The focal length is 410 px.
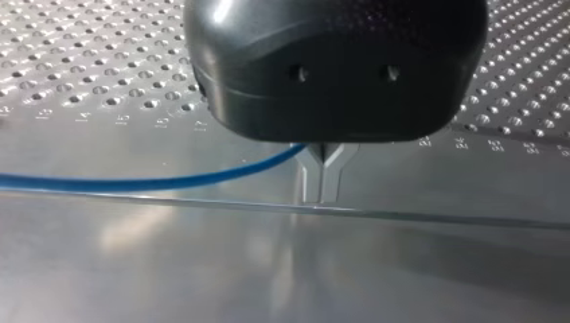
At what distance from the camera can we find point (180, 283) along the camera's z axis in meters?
0.147

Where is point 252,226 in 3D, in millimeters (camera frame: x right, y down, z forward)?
(-16, 22, 169)

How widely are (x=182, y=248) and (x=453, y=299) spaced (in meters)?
0.104

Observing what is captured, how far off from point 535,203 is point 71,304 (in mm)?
199

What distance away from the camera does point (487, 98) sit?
0.258 metres

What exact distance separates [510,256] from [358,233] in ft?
0.206

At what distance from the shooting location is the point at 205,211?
17.2 cm

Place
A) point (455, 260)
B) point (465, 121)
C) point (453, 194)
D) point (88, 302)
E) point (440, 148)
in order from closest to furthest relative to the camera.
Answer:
point (88, 302), point (455, 260), point (453, 194), point (440, 148), point (465, 121)

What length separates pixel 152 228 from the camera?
0.164 meters

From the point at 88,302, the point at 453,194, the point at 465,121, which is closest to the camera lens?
the point at 88,302

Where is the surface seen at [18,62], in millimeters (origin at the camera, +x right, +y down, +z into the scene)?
(-162, -66, 243)

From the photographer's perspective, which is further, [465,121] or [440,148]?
[465,121]

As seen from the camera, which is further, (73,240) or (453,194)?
(453,194)

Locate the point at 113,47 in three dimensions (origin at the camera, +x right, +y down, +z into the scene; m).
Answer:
(-0.115, -0.083, 0.268)

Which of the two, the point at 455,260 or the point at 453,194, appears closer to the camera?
the point at 455,260

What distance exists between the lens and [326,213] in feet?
0.584

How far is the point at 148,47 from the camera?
269 mm

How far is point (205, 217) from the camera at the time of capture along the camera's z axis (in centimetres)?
17.0

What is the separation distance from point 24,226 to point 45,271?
0.025m

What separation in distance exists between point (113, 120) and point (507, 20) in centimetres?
33.2

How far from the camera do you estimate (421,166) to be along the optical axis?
0.675 feet

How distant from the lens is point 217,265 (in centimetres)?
15.4

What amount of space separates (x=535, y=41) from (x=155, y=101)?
29.8cm
